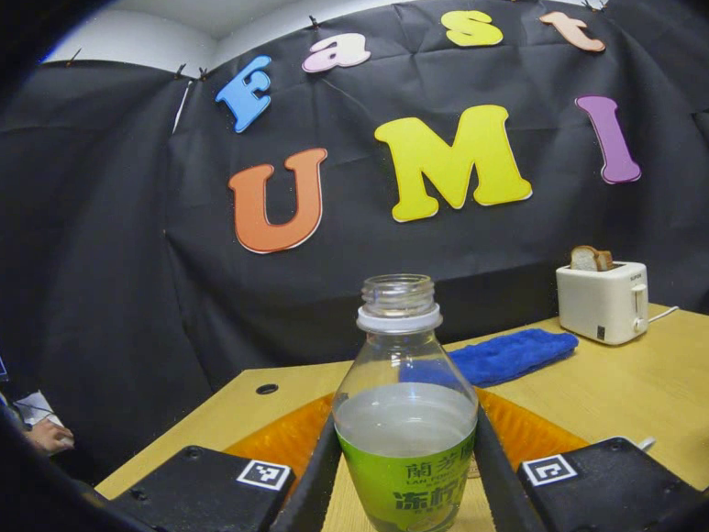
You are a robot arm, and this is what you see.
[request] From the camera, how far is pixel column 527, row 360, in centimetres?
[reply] 38.5 centimetres
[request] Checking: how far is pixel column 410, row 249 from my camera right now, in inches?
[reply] 24.5 inches
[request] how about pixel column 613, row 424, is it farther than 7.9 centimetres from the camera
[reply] Yes
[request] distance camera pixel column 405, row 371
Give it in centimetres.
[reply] 9.7 centimetres
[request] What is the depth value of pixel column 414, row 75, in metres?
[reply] 0.617 metres
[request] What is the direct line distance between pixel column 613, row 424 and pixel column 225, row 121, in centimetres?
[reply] 119.7 centimetres
